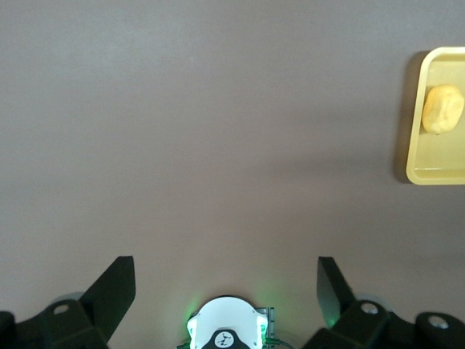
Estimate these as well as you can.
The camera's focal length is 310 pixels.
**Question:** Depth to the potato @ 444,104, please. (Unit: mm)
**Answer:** roughly 559 mm

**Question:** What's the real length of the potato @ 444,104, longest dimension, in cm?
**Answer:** roughly 9.0 cm

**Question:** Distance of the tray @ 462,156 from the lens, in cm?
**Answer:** roughly 62.8 cm

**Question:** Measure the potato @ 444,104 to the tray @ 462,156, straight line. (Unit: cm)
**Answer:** roughly 14.0 cm

